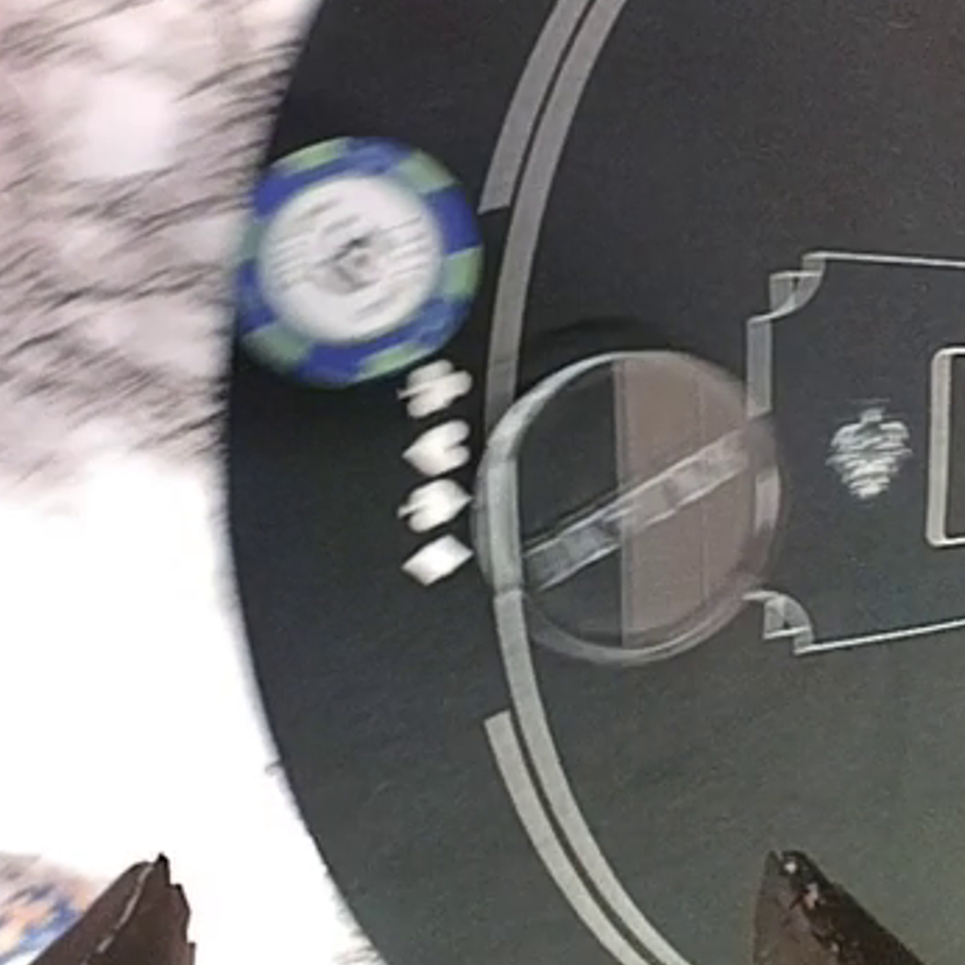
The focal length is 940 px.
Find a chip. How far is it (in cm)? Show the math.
Position in the image: (361, 271)
Endpoints: (241, 263), (481, 263)
Span in pixels = 481 − 241 = 240 px
Actual span ≈ 4.0 cm
Depth = focal length × actual span / span in pixels = 940 × 4.0 / 240 = 15.7 cm
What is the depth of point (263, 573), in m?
0.172
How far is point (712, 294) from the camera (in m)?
0.186
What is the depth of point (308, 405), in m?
0.172
